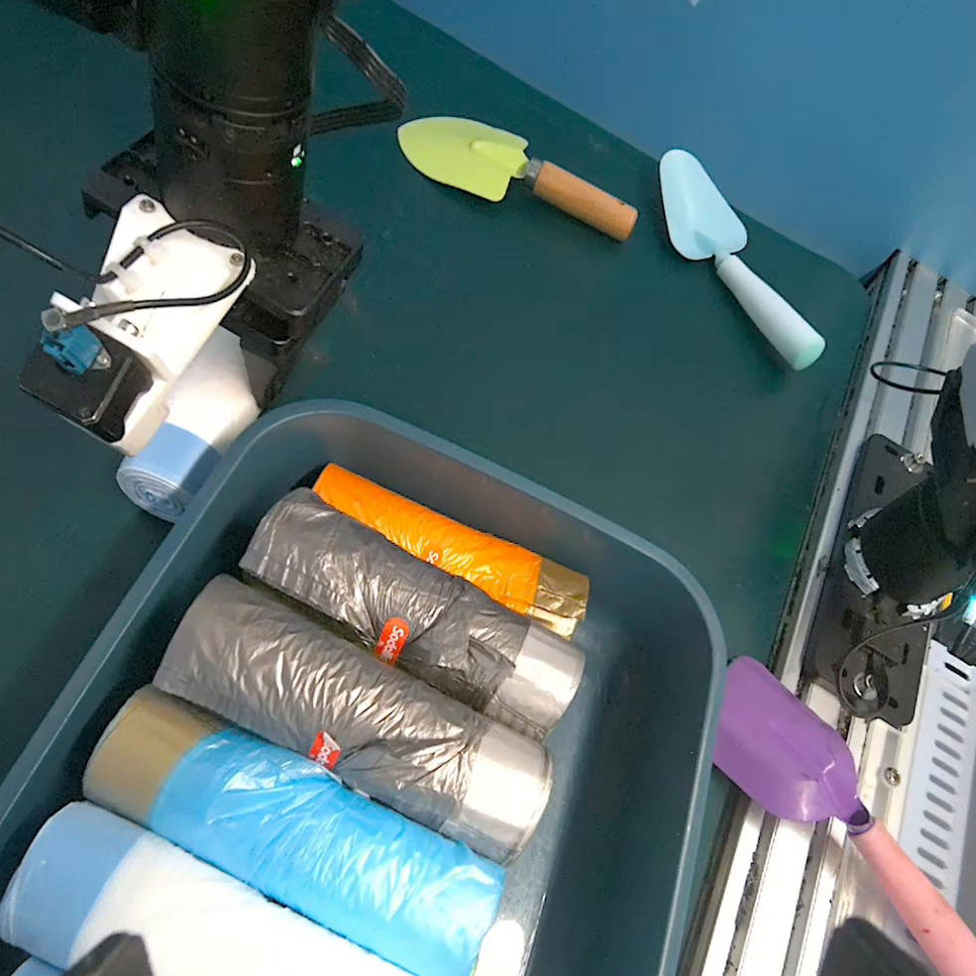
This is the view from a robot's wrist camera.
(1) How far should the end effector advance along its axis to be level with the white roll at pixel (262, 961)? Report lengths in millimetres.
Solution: Approx. 78 millimetres.
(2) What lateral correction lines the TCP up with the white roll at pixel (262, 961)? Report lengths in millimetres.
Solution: Left 72 millimetres.
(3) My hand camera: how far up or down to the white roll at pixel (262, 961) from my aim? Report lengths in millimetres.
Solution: Down 121 millimetres.
